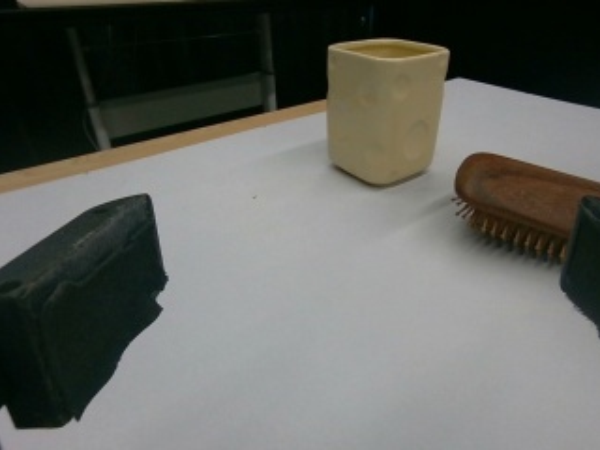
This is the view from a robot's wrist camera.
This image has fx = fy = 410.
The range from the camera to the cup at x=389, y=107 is 314 mm.
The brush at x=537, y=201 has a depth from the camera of 246 mm.
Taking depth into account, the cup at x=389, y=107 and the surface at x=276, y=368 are 213 mm apart.
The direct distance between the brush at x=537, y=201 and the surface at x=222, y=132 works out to 386 mm.
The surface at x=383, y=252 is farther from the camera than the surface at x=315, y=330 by 59 mm.
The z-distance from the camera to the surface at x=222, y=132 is 523 mm.
